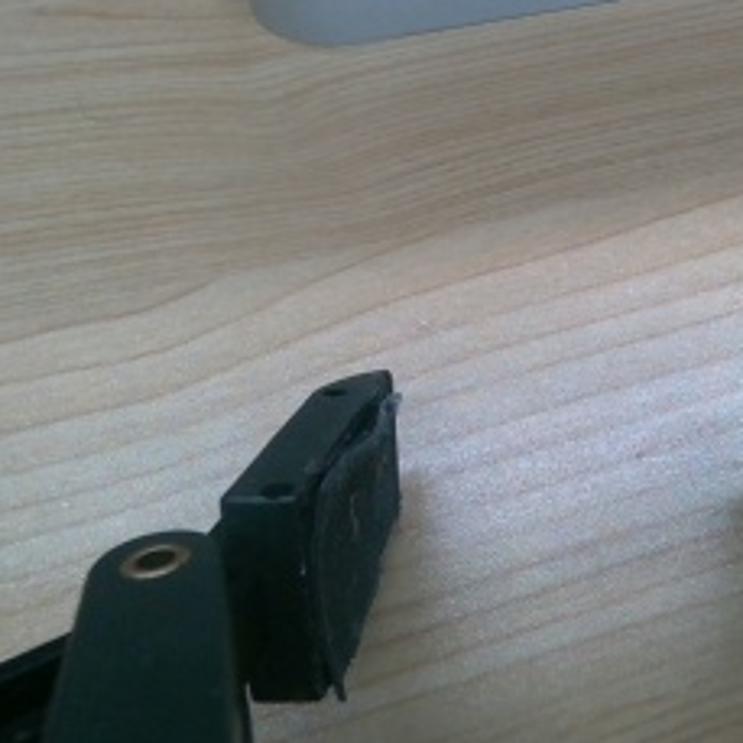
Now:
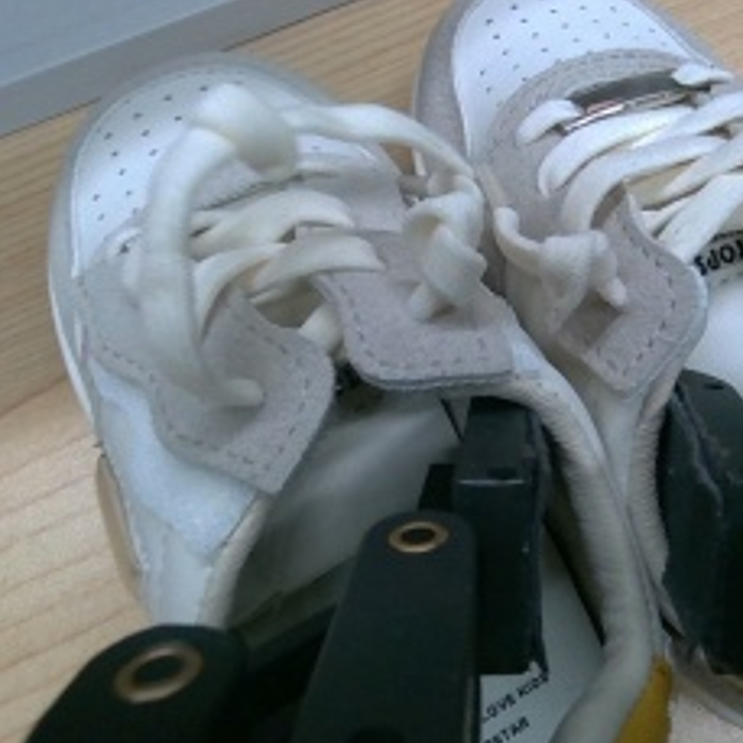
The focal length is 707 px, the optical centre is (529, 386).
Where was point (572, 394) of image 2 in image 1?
out of view
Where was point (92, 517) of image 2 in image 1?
out of view
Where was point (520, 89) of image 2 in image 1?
out of view
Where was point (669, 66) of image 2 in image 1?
out of view
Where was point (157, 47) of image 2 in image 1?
out of view
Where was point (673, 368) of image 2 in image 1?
out of view
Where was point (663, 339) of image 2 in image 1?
out of view
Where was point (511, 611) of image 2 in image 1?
on the gripper
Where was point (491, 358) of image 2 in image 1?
out of view
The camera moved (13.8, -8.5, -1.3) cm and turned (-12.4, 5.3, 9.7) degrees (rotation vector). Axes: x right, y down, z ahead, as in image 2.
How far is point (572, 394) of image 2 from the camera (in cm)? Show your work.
Same point in image 1: out of view, so can't triangulate
Depth by eye ≈ 9.0 cm
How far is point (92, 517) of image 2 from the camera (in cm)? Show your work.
Same point in image 1: out of view, so can't triangulate
Depth by eye ≈ 14.3 cm
